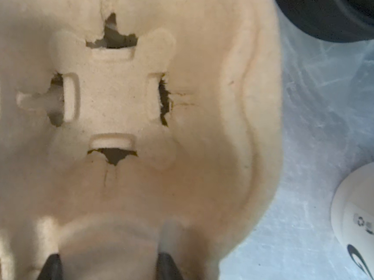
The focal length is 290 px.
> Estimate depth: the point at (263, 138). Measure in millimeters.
94
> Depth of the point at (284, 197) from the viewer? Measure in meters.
0.210
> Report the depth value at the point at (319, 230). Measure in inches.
8.6
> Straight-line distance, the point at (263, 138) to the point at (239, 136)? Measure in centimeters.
0.6
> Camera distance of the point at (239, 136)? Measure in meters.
0.095
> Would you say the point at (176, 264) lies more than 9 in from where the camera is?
no
